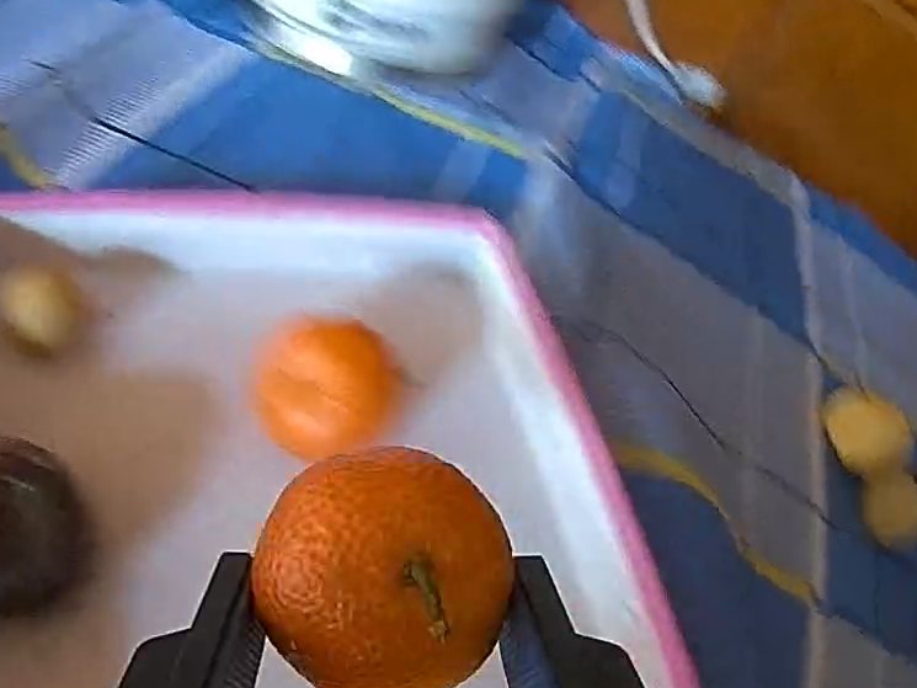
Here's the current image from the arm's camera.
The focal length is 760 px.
Before I do anything, I need to know how wide the orange at pixel (380, 581) is. [centimeters] -> Close to 3.8 cm.
Give me the depth of the orange at pixel (380, 581). [centimeters] -> I'd estimate 9.8 cm.
Give me the depth of the small pale fruit at pixel (865, 431). [centimeters] -> 29.7 cm, roughly.
Quick check: how far is the small pale fruit at pixel (865, 431) from the orange at pixel (380, 581) in centimeters? -> approx 30.0 cm
